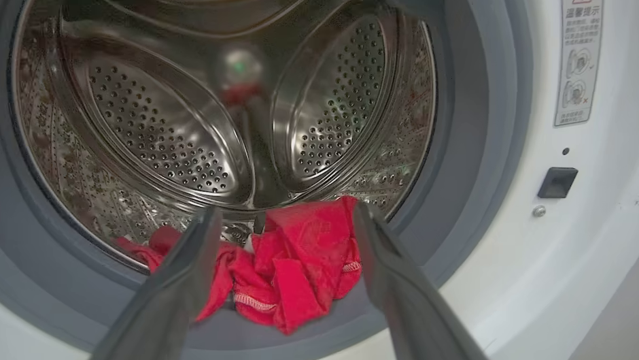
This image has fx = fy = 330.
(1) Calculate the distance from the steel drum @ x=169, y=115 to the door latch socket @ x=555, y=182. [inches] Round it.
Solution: 19 inches
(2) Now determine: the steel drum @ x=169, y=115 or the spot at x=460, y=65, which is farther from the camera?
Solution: the steel drum @ x=169, y=115
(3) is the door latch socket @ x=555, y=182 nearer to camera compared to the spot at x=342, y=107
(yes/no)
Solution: yes
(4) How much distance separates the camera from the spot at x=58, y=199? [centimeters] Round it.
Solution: 24 centimeters
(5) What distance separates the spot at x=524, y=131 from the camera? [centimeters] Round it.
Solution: 20 centimeters
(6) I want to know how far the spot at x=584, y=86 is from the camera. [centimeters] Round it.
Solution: 19 centimeters
